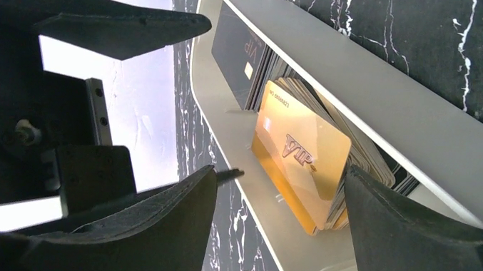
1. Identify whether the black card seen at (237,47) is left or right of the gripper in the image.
left
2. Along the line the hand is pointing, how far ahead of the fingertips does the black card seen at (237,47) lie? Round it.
approximately 4 inches
